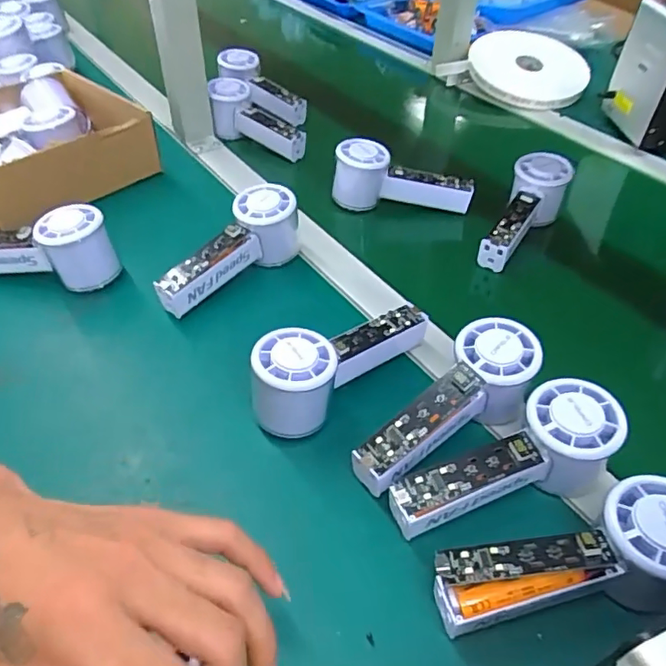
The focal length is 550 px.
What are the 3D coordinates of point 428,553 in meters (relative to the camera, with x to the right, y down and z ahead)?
(0.058, 0.135, 0.336)

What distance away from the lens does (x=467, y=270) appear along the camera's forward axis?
0.62m

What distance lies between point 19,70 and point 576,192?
33.22 inches

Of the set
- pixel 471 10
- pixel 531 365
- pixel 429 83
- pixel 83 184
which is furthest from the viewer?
pixel 429 83

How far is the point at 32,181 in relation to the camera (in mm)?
558

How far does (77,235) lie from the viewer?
463 mm

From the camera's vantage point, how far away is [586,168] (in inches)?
34.14

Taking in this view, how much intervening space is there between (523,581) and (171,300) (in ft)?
1.08

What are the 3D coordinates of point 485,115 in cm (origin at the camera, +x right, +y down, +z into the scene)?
(24.4, -34.7, 87.7)

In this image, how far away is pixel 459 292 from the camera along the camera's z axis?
63.1 cm

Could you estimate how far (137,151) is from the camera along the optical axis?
0.61 meters

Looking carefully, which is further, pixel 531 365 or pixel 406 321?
pixel 406 321

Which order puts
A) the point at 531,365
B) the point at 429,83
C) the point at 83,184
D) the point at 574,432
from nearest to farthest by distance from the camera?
1. the point at 574,432
2. the point at 531,365
3. the point at 83,184
4. the point at 429,83

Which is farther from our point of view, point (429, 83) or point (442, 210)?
point (429, 83)

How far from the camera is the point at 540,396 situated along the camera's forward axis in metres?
0.35

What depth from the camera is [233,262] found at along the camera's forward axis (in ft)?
1.60

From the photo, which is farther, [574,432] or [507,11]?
[507,11]

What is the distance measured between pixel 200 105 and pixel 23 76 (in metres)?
0.24

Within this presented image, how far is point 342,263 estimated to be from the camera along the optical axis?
53.8 cm

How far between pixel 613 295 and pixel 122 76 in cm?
81.9

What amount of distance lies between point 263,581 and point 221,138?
605 millimetres

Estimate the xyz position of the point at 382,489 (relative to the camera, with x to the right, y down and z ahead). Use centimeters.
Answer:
(3.2, 10.2, 35.9)

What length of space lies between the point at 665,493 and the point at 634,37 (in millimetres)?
670
